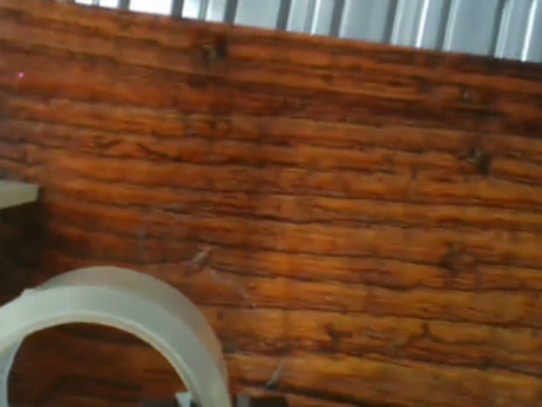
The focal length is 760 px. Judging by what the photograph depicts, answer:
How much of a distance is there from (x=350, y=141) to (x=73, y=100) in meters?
0.210

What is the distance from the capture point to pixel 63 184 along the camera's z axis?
0.566m

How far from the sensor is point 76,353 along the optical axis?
572 millimetres

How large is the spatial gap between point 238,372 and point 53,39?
0.286 metres

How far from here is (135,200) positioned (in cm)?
57.0

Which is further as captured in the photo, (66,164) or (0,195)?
(66,164)

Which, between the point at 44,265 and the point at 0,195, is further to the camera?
the point at 44,265

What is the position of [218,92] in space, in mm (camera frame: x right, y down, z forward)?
(-39, -84, 571)

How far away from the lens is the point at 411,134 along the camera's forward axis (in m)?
0.582

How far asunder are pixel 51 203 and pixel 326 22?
24.8cm

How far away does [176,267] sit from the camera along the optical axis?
574mm

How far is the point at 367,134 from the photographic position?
579 millimetres

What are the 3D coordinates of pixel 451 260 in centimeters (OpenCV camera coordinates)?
(13.7, 4.3, 58.8)

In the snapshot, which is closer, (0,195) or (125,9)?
(0,195)

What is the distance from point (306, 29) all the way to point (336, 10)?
0.027m

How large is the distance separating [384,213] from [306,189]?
6.2 centimetres

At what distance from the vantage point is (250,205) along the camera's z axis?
0.576 meters

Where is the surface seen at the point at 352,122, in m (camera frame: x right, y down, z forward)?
(0.061, -0.061, 0.578)

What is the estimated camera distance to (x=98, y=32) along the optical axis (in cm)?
56.3

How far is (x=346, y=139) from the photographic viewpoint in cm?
57.9

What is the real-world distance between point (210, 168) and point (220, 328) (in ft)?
0.400
